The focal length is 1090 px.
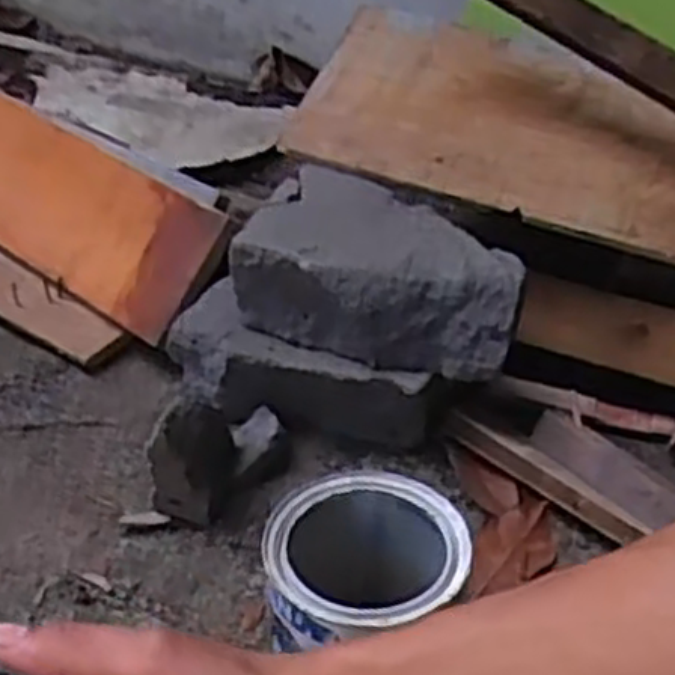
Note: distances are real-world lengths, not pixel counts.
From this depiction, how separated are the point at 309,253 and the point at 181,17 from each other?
0.543 m

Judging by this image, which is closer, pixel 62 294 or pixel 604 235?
pixel 604 235

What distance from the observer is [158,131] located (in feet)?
3.554

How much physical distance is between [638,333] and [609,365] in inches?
1.28

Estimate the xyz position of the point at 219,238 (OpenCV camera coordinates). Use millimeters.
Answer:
(-84, -69, 801)

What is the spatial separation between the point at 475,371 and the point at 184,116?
50.0 cm

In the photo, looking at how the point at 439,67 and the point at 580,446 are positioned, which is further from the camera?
the point at 439,67

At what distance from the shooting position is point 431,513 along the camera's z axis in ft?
1.958

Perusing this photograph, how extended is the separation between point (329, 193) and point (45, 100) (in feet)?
1.465

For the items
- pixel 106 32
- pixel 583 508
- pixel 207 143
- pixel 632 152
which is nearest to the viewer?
pixel 583 508

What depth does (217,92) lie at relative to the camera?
116.7 centimetres

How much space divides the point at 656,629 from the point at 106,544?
475 millimetres

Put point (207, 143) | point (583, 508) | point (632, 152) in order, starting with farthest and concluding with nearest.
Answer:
1. point (207, 143)
2. point (632, 152)
3. point (583, 508)

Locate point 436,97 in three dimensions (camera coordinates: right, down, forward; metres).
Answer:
(0.075, -0.178, 0.840)

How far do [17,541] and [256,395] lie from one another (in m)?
0.193

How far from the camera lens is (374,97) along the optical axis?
0.851 m

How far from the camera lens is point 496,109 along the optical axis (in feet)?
2.746

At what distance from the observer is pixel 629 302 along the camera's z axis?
2.655 ft

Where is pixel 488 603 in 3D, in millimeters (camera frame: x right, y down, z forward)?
(53, 93, 371)

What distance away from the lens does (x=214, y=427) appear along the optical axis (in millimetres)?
717

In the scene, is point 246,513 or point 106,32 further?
point 106,32

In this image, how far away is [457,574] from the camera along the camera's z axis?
22.07 inches

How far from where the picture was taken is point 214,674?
0.382m
